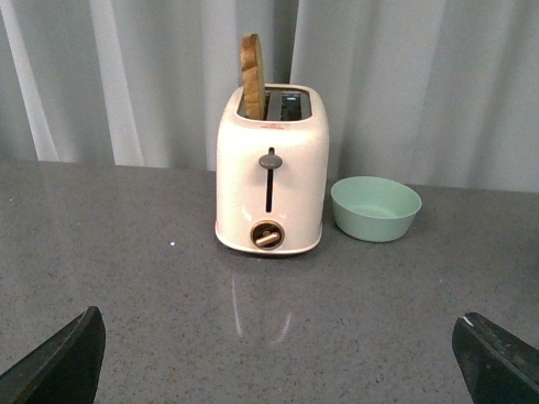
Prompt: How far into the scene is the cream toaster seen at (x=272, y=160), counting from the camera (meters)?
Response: roughly 0.449 m

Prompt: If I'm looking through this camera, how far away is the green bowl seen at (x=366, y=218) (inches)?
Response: roughly 21.7 in

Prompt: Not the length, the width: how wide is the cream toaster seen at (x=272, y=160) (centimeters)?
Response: roughly 12.3 cm

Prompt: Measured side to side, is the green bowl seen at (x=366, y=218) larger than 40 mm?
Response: yes

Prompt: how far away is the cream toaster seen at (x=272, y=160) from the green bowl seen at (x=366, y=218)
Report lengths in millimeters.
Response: roughly 173 mm

